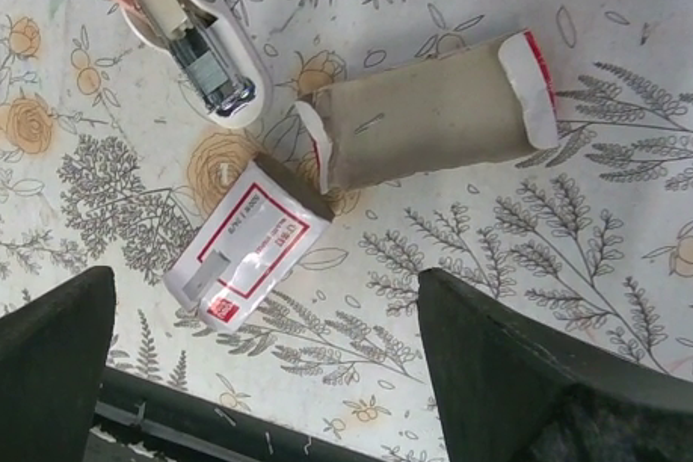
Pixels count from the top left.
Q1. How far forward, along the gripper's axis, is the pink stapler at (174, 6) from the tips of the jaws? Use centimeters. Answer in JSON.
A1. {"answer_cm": 10.8}

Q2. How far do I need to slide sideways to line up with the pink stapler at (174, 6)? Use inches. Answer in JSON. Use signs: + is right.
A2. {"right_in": -1.3}

